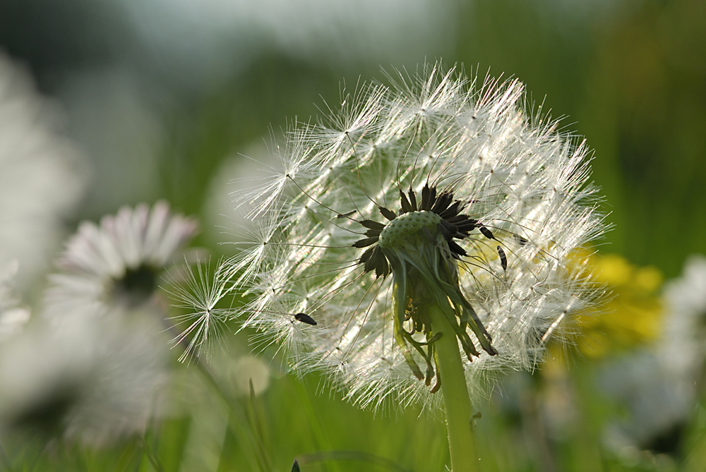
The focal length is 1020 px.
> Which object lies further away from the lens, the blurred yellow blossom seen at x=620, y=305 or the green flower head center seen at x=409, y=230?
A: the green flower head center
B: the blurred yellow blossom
B
